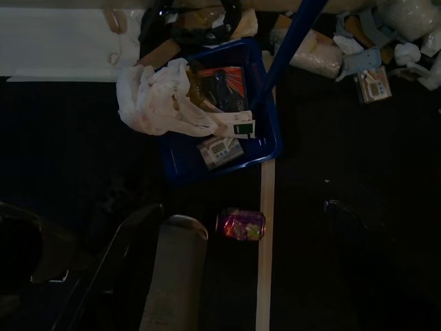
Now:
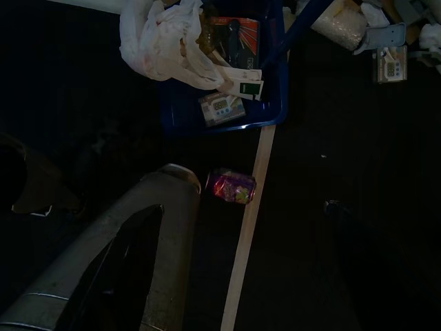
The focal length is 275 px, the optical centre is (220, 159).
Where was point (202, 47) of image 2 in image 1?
[193, 99]
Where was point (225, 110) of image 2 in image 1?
[224, 152]
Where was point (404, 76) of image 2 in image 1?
[389, 93]
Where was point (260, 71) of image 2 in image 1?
[249, 111]
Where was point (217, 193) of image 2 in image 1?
[228, 233]
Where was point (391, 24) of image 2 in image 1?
[365, 49]
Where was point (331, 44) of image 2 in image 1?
[313, 76]
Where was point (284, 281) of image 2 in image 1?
[313, 316]
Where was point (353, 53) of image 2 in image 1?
[336, 80]
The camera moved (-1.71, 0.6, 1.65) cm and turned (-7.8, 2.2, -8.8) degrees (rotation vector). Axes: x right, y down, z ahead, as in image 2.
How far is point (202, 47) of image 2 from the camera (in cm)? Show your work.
Same point in image 1: (193, 99)
Lens distortion: small
Without the rotation = (193, 99) rotated by (7.8, -2.2, 8.8) degrees = (194, 54)
Disparity in x = 194 - 202 = -8 px, too small to triangulate
Depth: about 50.2 cm
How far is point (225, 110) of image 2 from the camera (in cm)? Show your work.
Same point in image 1: (224, 152)
Lens distortion: small
Without the rotation = (224, 152) rotated by (7.8, -2.2, 8.8) degrees = (217, 114)
Disparity in x = 217 - 225 = -8 px, too small to triangulate
Depth: about 58.2 cm
